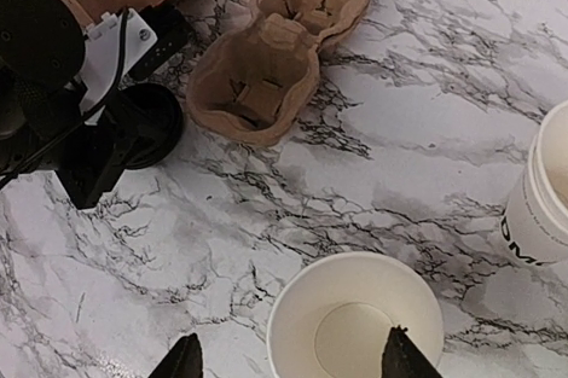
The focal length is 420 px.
the cup seen at (334, 318) lateral displacement from the gripper axis:
35 millimeters right
TCP advance needed to reach the cup seen at (334, 318):
145 millimeters
